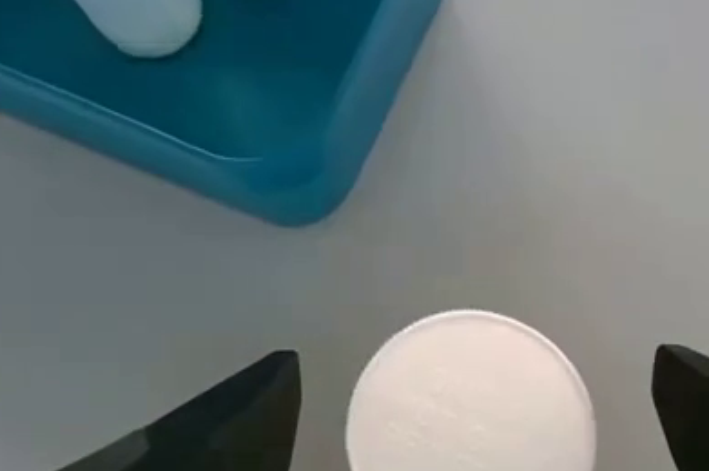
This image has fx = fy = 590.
Query: Pushing the blue bin near x=245, y=116 from its left side in the image, would it travel toward the middle or the edge of the photo?
Result: The middle.
Query: Sharing only one half of the picture, left or right, which half would mostly show the blue bin near x=245, y=116?
Result: Left.
